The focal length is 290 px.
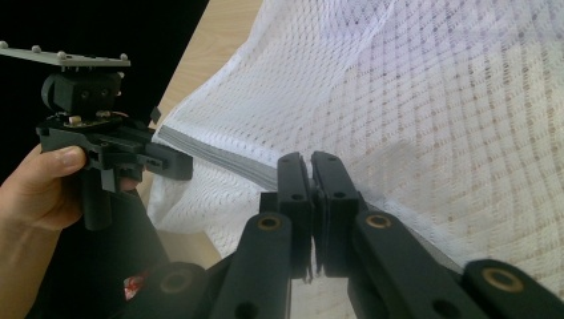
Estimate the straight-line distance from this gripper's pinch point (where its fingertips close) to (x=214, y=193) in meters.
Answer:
0.089

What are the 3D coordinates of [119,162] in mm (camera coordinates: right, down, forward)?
(-109, 2, 194)

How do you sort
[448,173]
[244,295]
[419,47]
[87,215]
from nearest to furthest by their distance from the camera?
[244,295], [448,173], [419,47], [87,215]

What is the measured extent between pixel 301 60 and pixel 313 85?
3.0 cm

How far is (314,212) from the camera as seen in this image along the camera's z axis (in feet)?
0.273

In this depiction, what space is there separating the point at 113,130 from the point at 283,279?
0.216m

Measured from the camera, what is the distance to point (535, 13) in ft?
0.380

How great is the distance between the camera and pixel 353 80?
0.176m

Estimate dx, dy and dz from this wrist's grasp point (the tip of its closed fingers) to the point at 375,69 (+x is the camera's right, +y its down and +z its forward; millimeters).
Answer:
(46, -59, 56)

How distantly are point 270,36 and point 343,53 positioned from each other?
0.077 m

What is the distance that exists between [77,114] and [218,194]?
0.405 ft

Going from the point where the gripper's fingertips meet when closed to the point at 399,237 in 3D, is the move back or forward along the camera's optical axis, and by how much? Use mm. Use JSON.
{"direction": "back", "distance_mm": 50}

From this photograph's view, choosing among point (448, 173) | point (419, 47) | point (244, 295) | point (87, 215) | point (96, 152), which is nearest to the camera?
point (244, 295)

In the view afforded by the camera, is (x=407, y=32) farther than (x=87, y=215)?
No

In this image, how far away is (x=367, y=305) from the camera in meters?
0.065

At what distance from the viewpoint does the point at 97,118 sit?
22.1 centimetres

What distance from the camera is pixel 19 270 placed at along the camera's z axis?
0.247 metres

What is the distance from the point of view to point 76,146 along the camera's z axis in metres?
0.191

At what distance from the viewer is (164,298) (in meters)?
0.050

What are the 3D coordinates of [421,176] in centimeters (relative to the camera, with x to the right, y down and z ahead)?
(6.0, 0.7, 12.4)

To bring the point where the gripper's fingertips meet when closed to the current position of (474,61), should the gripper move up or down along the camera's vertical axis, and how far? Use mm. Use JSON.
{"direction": "up", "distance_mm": 52}

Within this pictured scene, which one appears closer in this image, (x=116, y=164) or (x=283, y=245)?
(x=283, y=245)

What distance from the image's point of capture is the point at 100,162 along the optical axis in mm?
188

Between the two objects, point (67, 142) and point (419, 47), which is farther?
point (67, 142)

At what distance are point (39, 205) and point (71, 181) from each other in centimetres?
2.6

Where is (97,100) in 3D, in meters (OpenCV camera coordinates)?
(-0.140, -0.045, 0.218)

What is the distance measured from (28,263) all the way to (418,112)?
0.328 m
